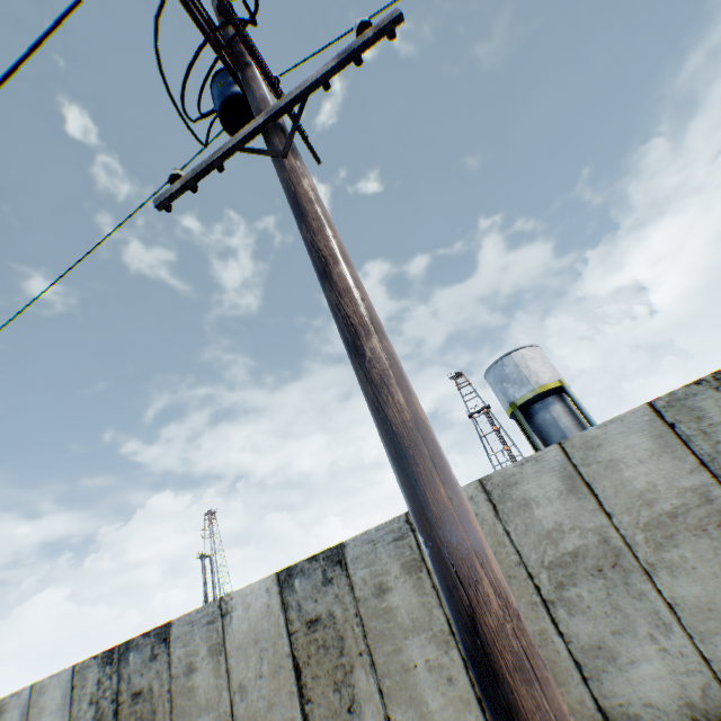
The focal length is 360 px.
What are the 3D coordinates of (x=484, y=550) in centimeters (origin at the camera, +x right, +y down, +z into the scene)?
(41, 62, 117)

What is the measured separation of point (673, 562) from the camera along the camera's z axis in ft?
13.4

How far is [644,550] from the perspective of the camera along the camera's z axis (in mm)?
4215

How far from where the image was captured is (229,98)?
4.13m

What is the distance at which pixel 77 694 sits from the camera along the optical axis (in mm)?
6727

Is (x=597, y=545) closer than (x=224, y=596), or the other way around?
(x=597, y=545)

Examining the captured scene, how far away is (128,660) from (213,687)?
81.2 inches

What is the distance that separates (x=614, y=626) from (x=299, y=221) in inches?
212

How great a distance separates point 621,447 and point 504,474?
1.50 m

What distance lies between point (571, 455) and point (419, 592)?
9.23 feet

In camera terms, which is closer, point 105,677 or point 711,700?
point 711,700

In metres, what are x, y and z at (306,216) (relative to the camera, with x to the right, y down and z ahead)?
(-0.32, -0.86, 2.15)

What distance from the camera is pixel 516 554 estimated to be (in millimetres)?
4719

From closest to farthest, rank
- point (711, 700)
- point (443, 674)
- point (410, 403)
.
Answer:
point (410, 403)
point (711, 700)
point (443, 674)

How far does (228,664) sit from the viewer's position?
5.76 m

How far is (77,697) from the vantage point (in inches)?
264

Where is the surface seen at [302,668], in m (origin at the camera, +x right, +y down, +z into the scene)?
(-0.85, 4.51, 5.27)

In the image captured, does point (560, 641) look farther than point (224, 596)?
No

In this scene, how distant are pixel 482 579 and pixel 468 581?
5 cm

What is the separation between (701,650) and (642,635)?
1.61 feet

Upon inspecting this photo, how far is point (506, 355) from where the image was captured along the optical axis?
23.4m

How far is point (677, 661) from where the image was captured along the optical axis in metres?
3.78

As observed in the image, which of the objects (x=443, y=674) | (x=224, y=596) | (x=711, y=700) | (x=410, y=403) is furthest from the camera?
(x=224, y=596)
